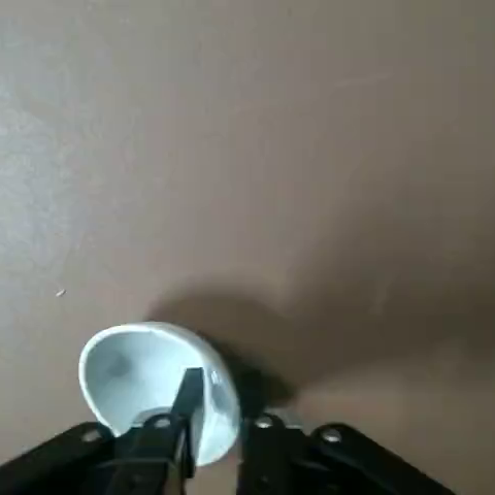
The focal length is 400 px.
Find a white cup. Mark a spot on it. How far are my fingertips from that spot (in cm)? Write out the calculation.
Where the fingertips would meet: at (223, 389), depth ≈ 15.6 cm
White cup: at (133, 365), depth ≈ 15.4 cm
Ahead = object depth − fingertip depth = 15.4 − 15.6 = -0.2 cm
Right of the fingertips ≈ -3.5 cm
Down from the fingertips ≈ -0.9 cm
Straight-line distance = √(ahead² + right² + down²) = √((-0.2)² + (-3.5)² + (-0.9)²) = 3.6 cm
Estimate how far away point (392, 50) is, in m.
0.109
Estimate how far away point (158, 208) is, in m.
0.141
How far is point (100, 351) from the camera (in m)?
0.146
